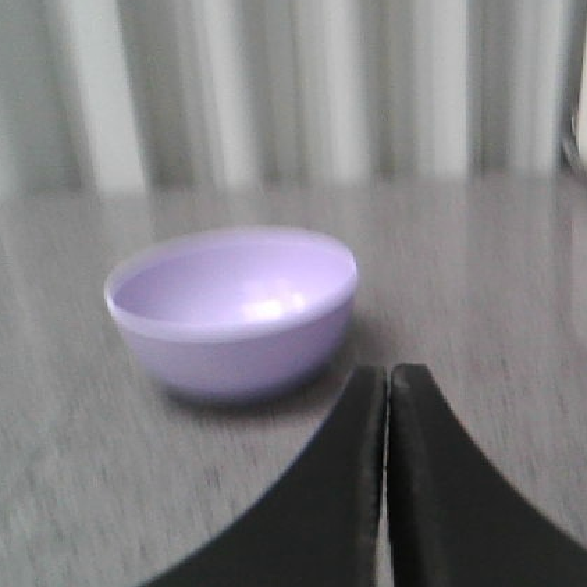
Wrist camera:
left or right for the bowl located at (x=231, y=315)
=> left
Tell me the along-axis distance from the gripper's tips to the bowl located at (x=231, y=315).
=> 28.1 cm
